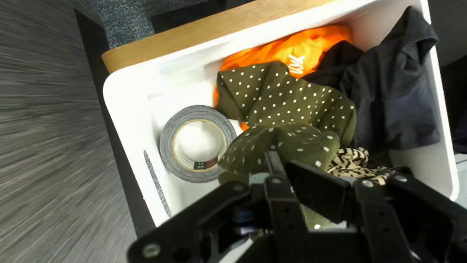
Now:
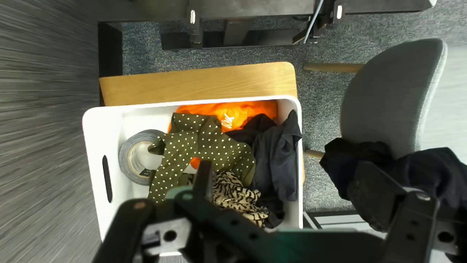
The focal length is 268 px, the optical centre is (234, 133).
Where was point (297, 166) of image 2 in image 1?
[432, 89]
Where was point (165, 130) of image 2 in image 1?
[211, 103]
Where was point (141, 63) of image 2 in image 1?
hidden
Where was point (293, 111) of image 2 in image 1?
[410, 8]
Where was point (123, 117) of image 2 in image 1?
[149, 100]
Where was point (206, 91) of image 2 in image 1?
hidden
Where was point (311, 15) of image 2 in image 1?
out of view
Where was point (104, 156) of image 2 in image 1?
[144, 151]
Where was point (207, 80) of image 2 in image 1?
[250, 20]
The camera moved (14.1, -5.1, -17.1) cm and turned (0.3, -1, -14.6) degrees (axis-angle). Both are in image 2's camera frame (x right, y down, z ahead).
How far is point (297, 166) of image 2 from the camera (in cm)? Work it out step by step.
In image 1: (432, 89)
Lens distortion: small
Without the rotation = (432, 89) rotated by (-0.3, 1, 14.6) degrees = (444, 142)
Parallax in x = 444 − 297 = 147 px
Pixels from centre = 444 − 234 = 210 px
Depth = (focal length × move right − pixels from centre × move ahead) ÷ parallax = (268 × 14.1 − 210 × (-17.1)) ÷ 147 = (3778.8 − (-3591)) ÷ 147 = 7369.8 ÷ 147 = 50.1 cm
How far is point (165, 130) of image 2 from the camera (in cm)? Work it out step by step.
In image 1: (211, 103)
Lens distortion: small
Without the rotation = (211, 103) rotated by (-0.3, 1, 14.6) degrees = (224, 100)
Parallax in x = 224 − 165 = 59 px
Pixels from centre = 224 − 234 = -10 px
Depth = (focal length × move right − pixels from centre × move ahead) ÷ parallax = (268 × 14.1 − (-10) × (-17.1)) ÷ 59 = (3778.8 − 171) ÷ 59 = 3607.8 ÷ 59 = 61.1 cm
